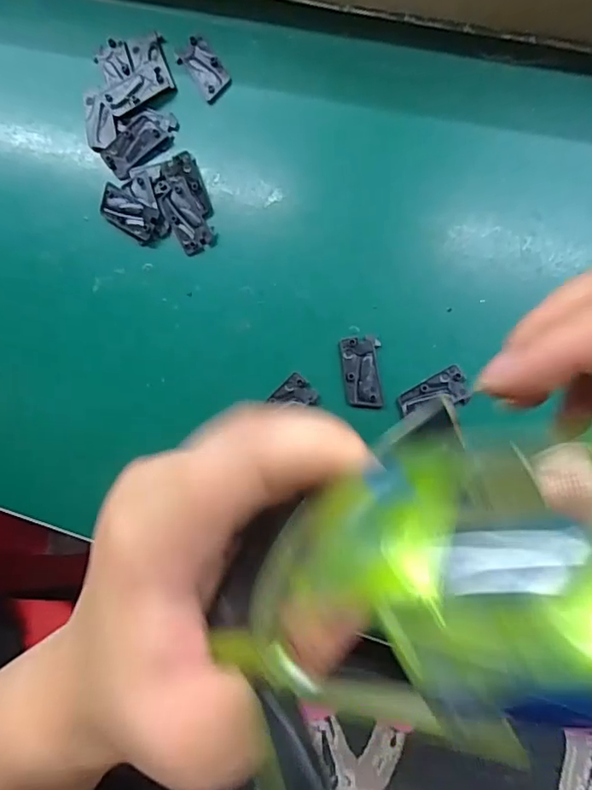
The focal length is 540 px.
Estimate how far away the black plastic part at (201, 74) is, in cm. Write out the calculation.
Edge pixels: (189, 38), (227, 89)
Real size ≈ 3.2 cm
Size in the image = √((227 - 189)² + (89 - 38)²) = 64 px
Distance = focal length · real size / size in the image = 540 · 3.2 / 64 = 27.0 cm
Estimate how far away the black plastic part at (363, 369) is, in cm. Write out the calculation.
Edge pixels: (359, 336), (362, 408)
Real size ≈ 3.4 cm
Size in the image = √((362 - 359)² + (408 - 336)²) = 72 px
Distance = focal length · real size / size in the image = 540 · 3.4 / 72 = 25.5 cm
